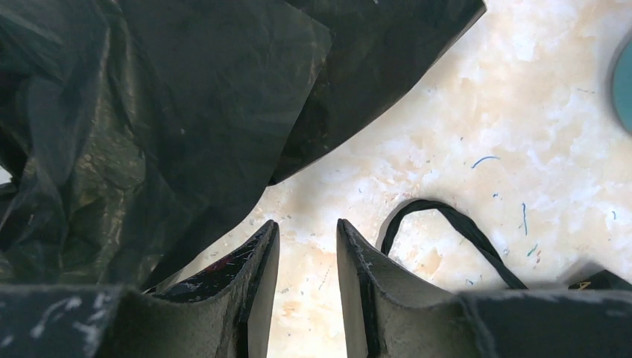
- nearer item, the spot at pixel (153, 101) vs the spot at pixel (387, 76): spot at pixel (153, 101)
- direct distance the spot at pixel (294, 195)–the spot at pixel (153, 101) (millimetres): 114
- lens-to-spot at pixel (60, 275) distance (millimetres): 180
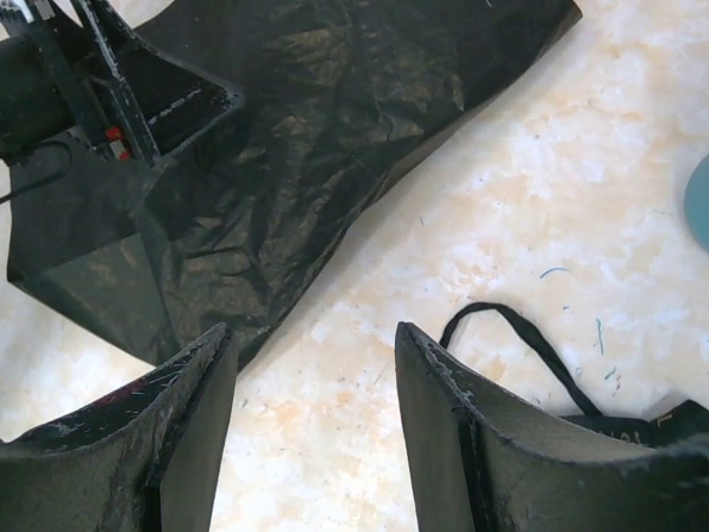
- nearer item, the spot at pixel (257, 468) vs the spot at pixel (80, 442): spot at pixel (80, 442)
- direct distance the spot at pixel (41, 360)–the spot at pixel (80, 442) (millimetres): 486
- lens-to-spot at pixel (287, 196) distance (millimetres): 383
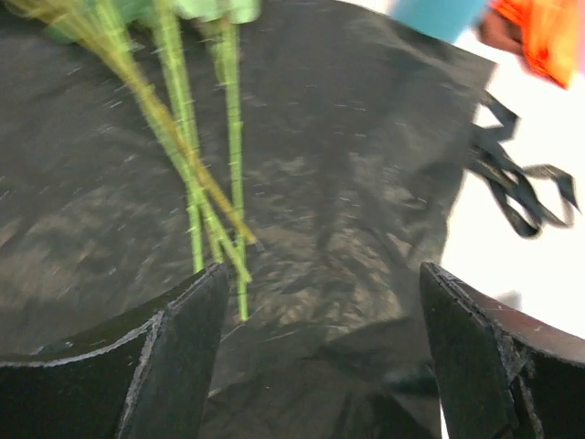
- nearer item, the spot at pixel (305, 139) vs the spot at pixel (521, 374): spot at pixel (521, 374)
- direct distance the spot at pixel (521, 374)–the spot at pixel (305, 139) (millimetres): 355
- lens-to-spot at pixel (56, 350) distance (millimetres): 76
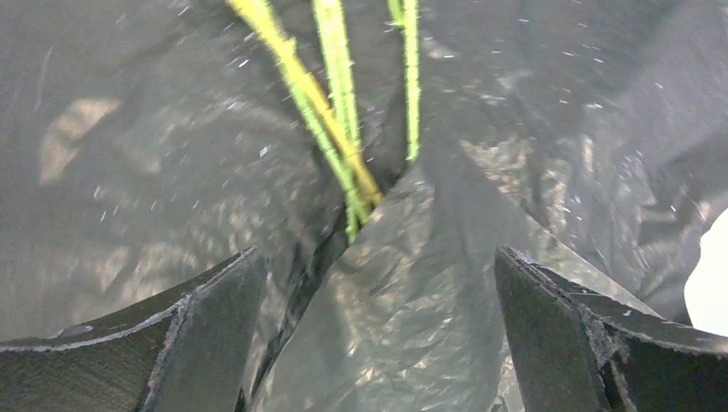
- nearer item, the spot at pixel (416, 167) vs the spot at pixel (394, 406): spot at pixel (416, 167)
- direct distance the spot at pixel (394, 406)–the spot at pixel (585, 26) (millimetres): 292
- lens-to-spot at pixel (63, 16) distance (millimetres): 225
